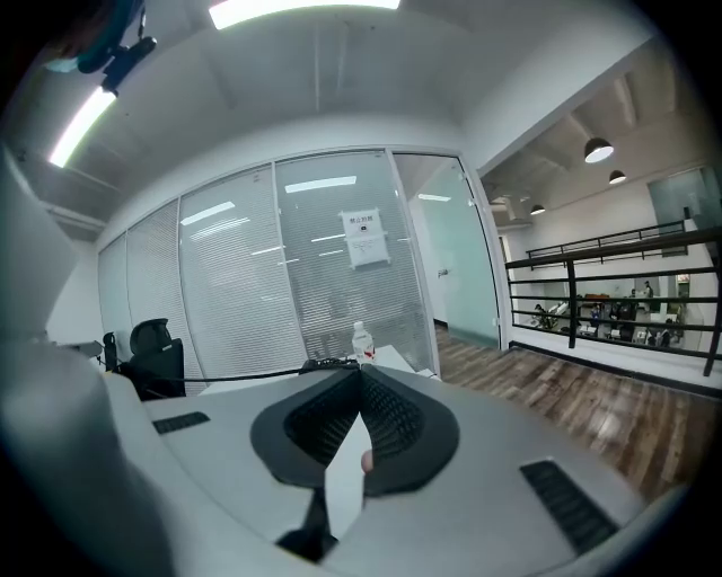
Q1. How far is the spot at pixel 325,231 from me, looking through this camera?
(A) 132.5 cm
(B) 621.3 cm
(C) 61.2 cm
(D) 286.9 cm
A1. (A) 132.5 cm

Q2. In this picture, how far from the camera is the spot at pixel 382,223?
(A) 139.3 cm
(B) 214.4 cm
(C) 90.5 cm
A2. (A) 139.3 cm

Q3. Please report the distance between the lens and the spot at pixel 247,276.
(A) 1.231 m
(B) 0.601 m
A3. (A) 1.231 m

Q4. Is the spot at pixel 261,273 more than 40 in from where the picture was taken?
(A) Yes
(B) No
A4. (A) Yes

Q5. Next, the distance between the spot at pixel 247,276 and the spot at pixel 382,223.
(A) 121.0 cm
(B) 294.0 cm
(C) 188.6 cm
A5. (A) 121.0 cm

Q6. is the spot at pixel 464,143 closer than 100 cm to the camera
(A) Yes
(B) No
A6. (B) No

